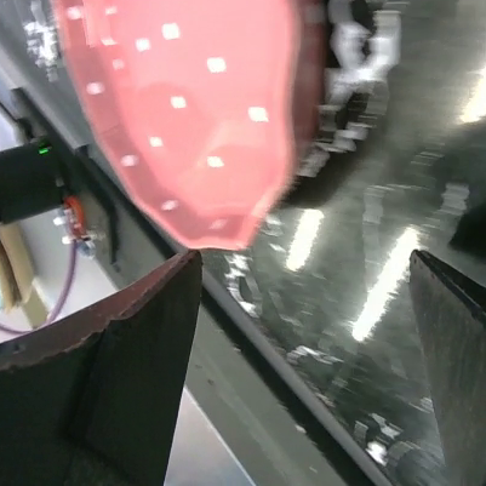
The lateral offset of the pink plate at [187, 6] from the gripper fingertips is 2 inches left.
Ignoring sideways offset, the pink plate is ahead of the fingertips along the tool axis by 4 inches.
